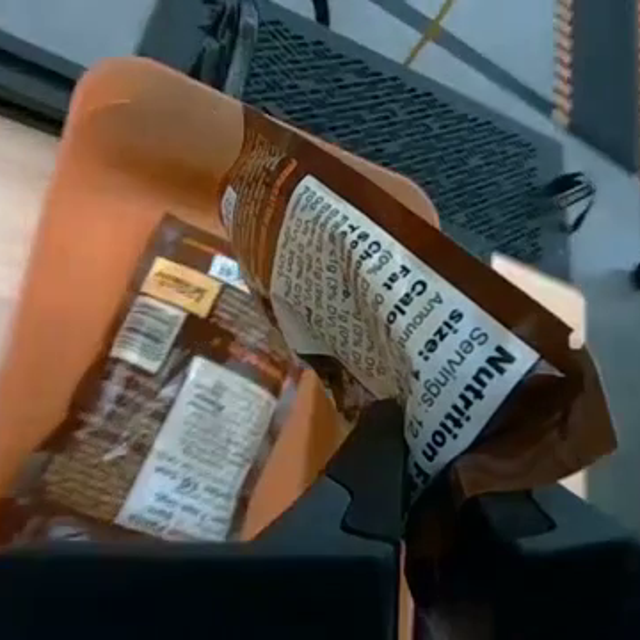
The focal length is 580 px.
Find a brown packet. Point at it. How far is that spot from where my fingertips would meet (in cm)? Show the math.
Where the fingertips would meet: pixel (413, 421), depth ≈ 10.9 cm
Brown packet: pixel (143, 470), depth ≈ 19.2 cm
Ahead = object depth − fingertip depth = 19.2 − 10.9 = 8.3 cm
Right of the fingertips ≈ -8.2 cm
Down from the fingertips ≈ 3.1 cm
Straight-line distance = √(ahead² + right² + down²) = √(8.3² + (-8.2)² + 3.1²) = 12.1 cm
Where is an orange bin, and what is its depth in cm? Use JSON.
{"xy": [153, 127], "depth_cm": 18.0}
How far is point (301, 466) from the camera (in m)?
0.229
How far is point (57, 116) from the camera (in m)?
0.197
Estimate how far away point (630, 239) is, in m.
1.995
